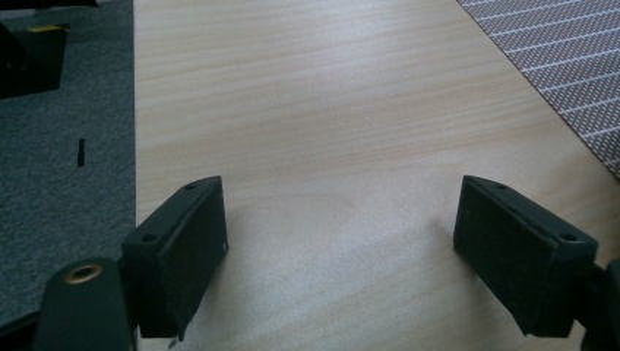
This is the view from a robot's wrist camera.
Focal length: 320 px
**Pixel (164, 247) — depth?
1. 6 centimetres
2. 13 centimetres
3. 3 centimetres
4. 1 centimetre**
1

**Please report the distance between the lens and pixel (179, 240).
1. 7 centimetres
2. 1 centimetre
3. 2 centimetres
4. 3 centimetres**
1

**Can you tell how far pixel (104, 95) is from the camera?
1. 104 centimetres
2. 48 centimetres
3. 22 centimetres**
1

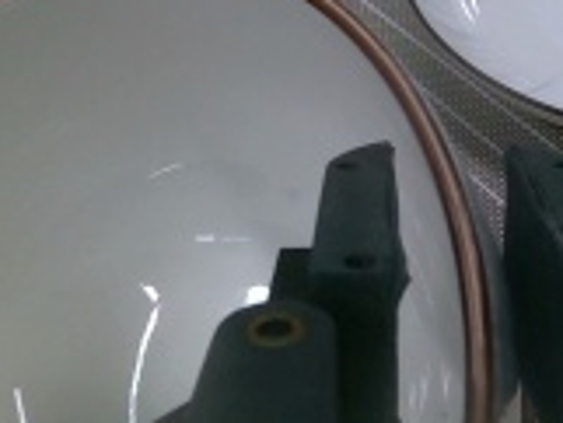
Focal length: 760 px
**Pixel (64, 22) — depth?
1. 12 centimetres
2. 19 centimetres
3. 5 centimetres
4. 7 centimetres**
2

**Please report the distance between the lens and pixel (29, 169).
1. 20 centimetres
2. 29 centimetres
3. 43 centimetres**
1

**Can you tell how far pixel (442, 71) is from the camera?
1. 26 centimetres
2. 14 centimetres
3. 49 centimetres**
1

